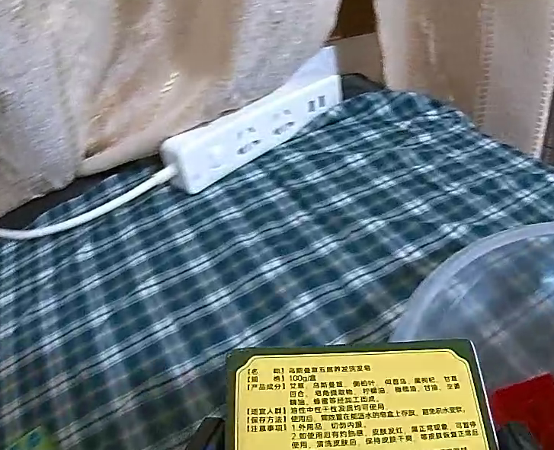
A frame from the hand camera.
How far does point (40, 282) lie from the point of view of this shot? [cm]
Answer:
34 cm.
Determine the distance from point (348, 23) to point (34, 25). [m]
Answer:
0.36 m.
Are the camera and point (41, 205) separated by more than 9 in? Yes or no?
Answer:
Yes.
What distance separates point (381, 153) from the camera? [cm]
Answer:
39 cm.
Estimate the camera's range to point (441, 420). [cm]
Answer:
10 cm.
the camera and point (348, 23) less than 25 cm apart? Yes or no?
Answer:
No.
